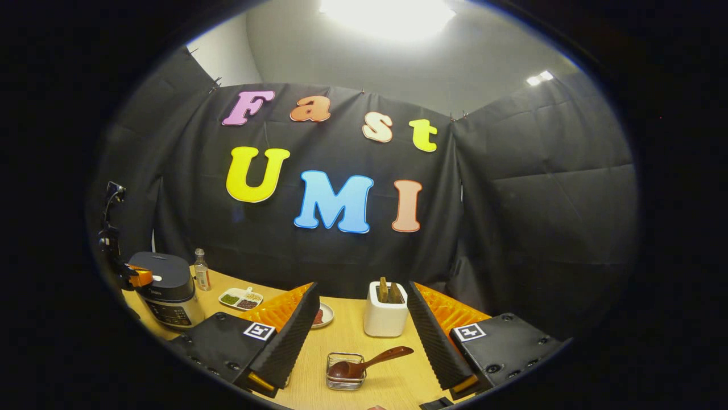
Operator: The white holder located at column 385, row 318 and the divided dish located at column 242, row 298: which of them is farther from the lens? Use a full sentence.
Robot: Of the white holder located at column 385, row 318 and the divided dish located at column 242, row 298, the one farther from the camera is the divided dish.
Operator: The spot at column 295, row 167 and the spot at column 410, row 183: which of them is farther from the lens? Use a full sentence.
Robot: Of the spot at column 295, row 167 and the spot at column 410, row 183, the one farther from the camera is the spot at column 410, row 183.
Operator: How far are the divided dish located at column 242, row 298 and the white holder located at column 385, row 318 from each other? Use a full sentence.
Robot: In the real scene, the divided dish located at column 242, row 298 and the white holder located at column 385, row 318 are separated by 561 mm, point to point.
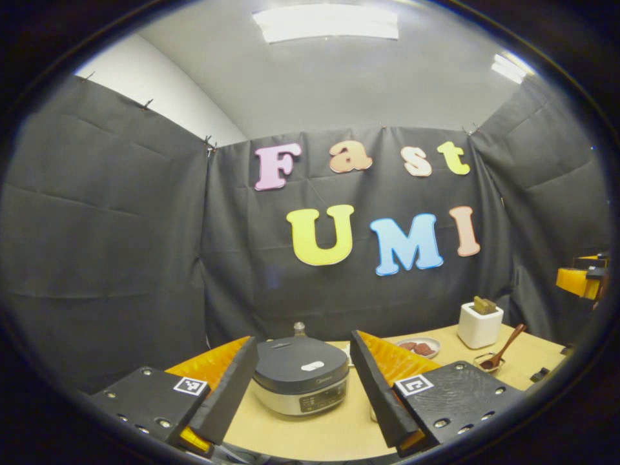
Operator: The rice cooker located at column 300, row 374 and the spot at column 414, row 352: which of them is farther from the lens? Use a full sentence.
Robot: Of the rice cooker located at column 300, row 374 and the spot at column 414, row 352, the one farther from the camera is the spot at column 414, row 352.
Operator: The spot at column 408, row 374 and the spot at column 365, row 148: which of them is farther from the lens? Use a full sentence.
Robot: Of the spot at column 408, row 374 and the spot at column 365, row 148, the one farther from the camera is the spot at column 365, row 148.
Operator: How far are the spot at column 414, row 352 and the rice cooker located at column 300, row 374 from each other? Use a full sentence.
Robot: In the real scene, the spot at column 414, row 352 and the rice cooker located at column 300, row 374 are separated by 548 mm, point to point.
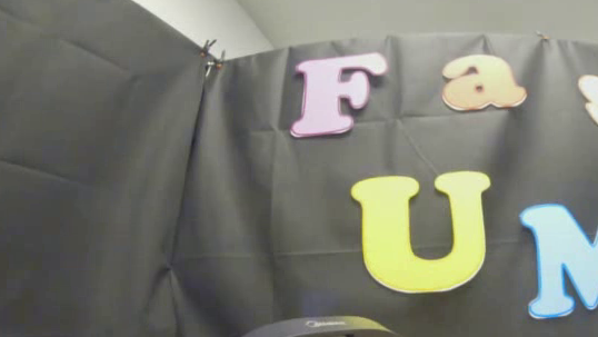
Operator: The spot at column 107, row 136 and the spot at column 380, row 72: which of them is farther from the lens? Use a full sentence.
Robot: Of the spot at column 107, row 136 and the spot at column 380, row 72, the one farther from the camera is the spot at column 380, row 72.
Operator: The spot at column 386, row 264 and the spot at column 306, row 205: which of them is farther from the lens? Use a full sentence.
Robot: Of the spot at column 386, row 264 and the spot at column 306, row 205, the one farther from the camera is the spot at column 306, row 205.
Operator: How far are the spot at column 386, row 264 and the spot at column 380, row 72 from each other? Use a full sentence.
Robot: In the real scene, the spot at column 386, row 264 and the spot at column 380, row 72 are separated by 696 mm, point to point.
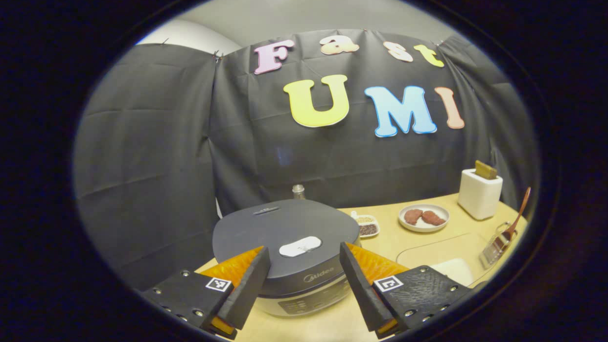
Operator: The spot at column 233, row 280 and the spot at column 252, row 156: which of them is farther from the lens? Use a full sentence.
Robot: Of the spot at column 233, row 280 and the spot at column 252, row 156, the one farther from the camera is the spot at column 252, row 156.
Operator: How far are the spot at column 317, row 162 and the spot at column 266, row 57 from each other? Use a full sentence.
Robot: In the real scene, the spot at column 317, row 162 and the spot at column 266, row 57 are separated by 900 mm, point to point.
